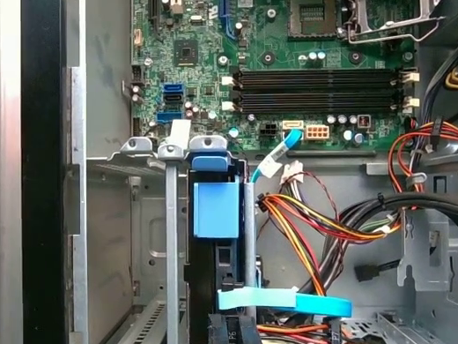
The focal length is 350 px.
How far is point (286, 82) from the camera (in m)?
0.294
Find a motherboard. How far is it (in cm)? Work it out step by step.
Position in the image: (254, 58)
Edge pixels: (132, 64), (414, 64)
Size in pixels = 414 - 132 = 282 px
Actual size: about 24.1 cm
Depth = focal length * actual size / size in pixels = 350 * 24.1 / 282 = 29.9 cm
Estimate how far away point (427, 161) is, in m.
0.268
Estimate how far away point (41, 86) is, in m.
0.151
